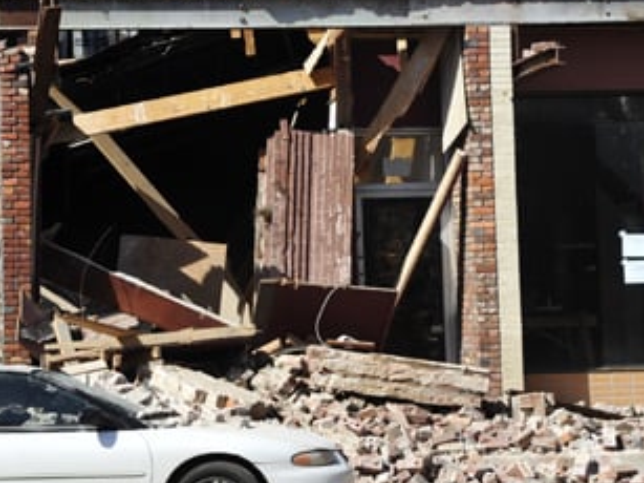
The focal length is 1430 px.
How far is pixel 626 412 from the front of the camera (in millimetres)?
14264

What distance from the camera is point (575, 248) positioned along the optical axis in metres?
14.8

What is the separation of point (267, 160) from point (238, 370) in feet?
6.73

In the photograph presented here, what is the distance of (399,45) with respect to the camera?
1513cm

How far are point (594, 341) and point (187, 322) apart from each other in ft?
13.6

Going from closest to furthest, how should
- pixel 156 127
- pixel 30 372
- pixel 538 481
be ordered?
pixel 30 372 → pixel 538 481 → pixel 156 127

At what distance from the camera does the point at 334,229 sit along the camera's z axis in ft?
45.2

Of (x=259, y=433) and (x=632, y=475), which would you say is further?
(x=632, y=475)

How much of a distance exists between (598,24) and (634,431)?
13.2 ft

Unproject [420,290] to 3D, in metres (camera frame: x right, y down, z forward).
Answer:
(1.01, 0.50, 14.94)

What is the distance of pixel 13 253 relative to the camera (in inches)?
533

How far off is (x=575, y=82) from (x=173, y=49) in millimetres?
4412

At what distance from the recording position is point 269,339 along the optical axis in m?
13.8

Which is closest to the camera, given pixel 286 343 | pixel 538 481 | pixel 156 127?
pixel 538 481

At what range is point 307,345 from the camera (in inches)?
539

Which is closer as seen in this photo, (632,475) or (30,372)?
(30,372)

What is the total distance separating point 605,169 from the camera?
48.6 feet

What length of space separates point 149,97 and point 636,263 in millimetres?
5793

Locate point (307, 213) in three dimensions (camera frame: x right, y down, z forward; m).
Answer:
(-0.14, -0.27, 13.83)

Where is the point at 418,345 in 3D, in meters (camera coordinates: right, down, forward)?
(0.98, 1.06, 14.98)

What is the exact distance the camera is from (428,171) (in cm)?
1503

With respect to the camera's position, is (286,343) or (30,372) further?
(286,343)

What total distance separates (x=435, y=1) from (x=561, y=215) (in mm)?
2561
